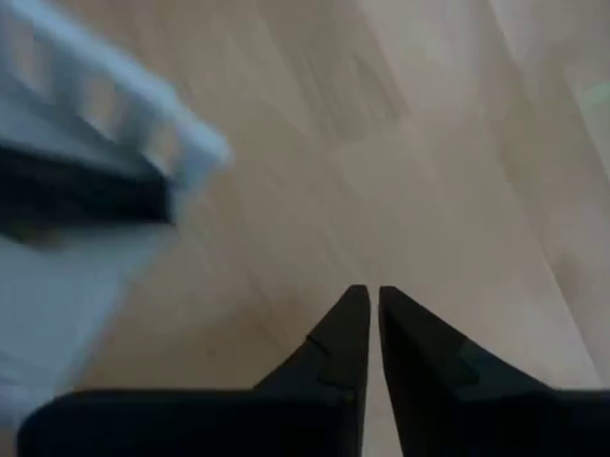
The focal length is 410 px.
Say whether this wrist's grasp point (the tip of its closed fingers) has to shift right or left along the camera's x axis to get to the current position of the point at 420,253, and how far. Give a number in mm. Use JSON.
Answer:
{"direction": "right", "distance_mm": 21}

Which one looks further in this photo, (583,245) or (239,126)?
(583,245)

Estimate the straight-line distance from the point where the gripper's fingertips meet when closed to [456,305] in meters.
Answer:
0.053

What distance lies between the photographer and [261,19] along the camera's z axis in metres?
0.131

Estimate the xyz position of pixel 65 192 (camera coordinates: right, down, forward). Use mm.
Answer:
(-54, -8, 99)

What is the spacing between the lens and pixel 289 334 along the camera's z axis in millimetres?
116

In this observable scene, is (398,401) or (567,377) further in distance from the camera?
(567,377)

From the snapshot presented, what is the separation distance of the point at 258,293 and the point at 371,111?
7.6cm

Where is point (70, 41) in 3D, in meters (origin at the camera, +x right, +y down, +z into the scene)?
(-0.057, -0.046, 0.105)

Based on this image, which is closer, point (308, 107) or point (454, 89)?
point (308, 107)

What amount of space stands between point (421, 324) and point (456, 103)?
0.397 feet

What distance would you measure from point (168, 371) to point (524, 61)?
0.210 meters

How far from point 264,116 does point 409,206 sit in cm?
5.9

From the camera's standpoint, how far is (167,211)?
10.8cm

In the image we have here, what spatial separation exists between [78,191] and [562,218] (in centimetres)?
19.9

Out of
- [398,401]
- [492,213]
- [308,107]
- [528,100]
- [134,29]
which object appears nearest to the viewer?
[398,401]

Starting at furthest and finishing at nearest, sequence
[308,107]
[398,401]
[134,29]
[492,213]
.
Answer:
[492,213]
[308,107]
[134,29]
[398,401]

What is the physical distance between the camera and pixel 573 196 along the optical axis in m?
0.198

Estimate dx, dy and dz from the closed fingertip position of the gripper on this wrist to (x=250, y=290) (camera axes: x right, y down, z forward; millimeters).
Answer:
(-34, -3, 6)

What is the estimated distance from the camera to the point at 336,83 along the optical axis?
0.460 feet

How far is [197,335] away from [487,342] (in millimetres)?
107

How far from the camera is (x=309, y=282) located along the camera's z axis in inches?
4.80

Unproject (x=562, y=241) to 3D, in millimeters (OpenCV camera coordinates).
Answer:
(123, 6, 186)

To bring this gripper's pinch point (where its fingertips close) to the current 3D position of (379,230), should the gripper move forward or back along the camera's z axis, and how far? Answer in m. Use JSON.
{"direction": "forward", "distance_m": 0.029}

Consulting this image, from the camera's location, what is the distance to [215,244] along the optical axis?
11.2 cm

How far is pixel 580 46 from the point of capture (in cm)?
23.0

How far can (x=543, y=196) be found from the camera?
184 millimetres
